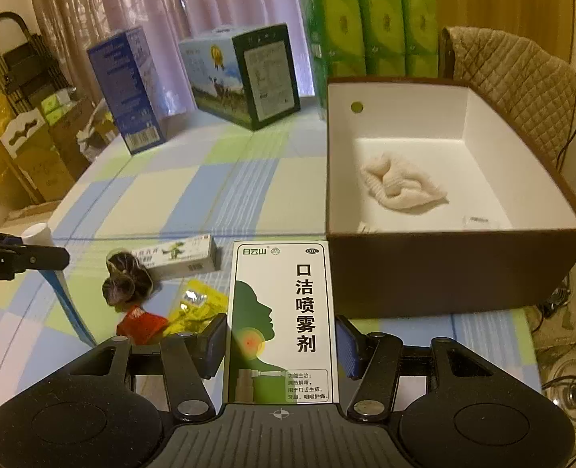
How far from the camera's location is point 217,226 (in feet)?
1.33

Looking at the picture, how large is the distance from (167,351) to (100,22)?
1.93m

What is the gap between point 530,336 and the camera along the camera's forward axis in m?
0.22

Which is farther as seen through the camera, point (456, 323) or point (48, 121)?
point (48, 121)

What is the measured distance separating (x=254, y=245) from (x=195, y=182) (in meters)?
0.37

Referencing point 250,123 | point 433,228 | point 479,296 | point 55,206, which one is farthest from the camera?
point 55,206

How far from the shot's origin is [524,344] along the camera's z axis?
0.716ft

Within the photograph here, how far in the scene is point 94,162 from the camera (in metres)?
0.65

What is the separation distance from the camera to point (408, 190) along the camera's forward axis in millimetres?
344

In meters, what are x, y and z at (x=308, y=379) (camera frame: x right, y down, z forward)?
(0.009, 0.062, 0.119)

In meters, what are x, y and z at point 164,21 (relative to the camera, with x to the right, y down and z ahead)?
(-0.625, -1.118, 1.177)

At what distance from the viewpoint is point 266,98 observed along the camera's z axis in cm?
55.6

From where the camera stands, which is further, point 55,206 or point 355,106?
point 55,206

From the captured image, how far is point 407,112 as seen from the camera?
1.477ft

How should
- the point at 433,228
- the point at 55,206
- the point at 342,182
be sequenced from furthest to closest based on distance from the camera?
1. the point at 55,206
2. the point at 342,182
3. the point at 433,228

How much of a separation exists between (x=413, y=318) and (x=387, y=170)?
0.599 feet

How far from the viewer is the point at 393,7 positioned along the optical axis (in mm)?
395

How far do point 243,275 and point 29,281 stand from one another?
510 mm

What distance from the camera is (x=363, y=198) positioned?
1.301ft

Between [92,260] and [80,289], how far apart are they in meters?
0.06

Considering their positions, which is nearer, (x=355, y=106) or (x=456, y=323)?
(x=456, y=323)

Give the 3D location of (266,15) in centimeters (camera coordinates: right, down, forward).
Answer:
(-9.8, -109.6, 120.9)

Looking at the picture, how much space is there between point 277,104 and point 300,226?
0.33 meters
